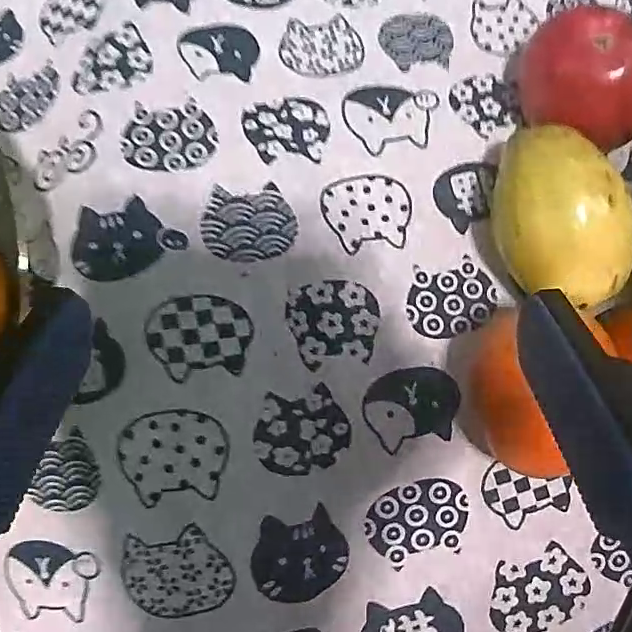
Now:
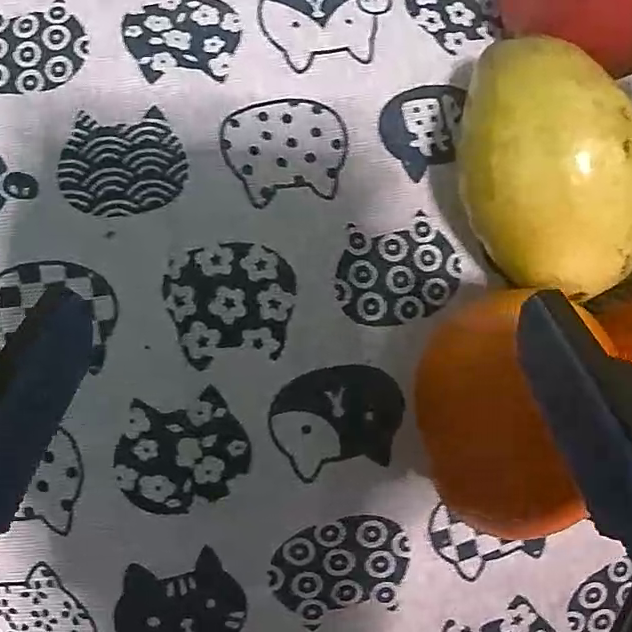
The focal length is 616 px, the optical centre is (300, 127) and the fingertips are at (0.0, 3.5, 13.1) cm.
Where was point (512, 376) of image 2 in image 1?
[519, 372]
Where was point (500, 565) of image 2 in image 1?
[537, 517]
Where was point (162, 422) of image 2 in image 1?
[289, 408]
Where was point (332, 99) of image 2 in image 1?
[399, 174]
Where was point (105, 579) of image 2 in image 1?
[245, 532]
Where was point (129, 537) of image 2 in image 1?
[265, 495]
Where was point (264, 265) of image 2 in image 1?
[356, 295]
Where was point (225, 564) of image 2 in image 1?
[332, 518]
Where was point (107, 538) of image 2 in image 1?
[247, 498]
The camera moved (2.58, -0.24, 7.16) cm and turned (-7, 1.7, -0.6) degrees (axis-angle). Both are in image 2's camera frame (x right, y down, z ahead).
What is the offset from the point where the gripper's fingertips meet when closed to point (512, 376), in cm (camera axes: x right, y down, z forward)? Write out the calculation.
Match in image 1: (519, 372)
Lens distortion: too large to triangulate
Depth ~ 12.5 cm
Right of the camera ~ 4.8 cm
Down from the camera ~ 5.6 cm
From the fingertips = (right, down, depth) - fingertips = (4.8, 5.6, 12.5) - (0.0, 3.5, 13.1) = (4.8, 2.1, -0.6) cm
Would closing now pinch that exact spot? no
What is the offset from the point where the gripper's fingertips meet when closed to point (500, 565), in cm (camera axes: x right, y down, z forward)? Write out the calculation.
Match in image 1: (537, 517)
Lens distortion: large, but it has little effect on this depth
Without the rotation = (537, 517) rotated by (7, -1.7, 0.6) degrees = (498, 417)
Parallax in y = 417 - 565 = -148 px
Pixels from centre = 417 - 127 = 290 px
Depth = (focal length * move down - pixels from centre * move ahead) / parallax = (616 * (-0.24) - 290 * 7.16) / (-148) = (-147.84 - 2076.4) / (-148) = -2224.24 / (-148) = 15.0 cm
Right of the camera ~ 6.3 cm
Down from the camera ~ 13.8 cm
From the fingertips = (right, down, depth) - fingertips = (6.3, 13.8, 15.0) - (0.0, 3.5, 13.1) = (6.3, 10.3, 1.9) cm
Would closing now pinch that exact spot? no
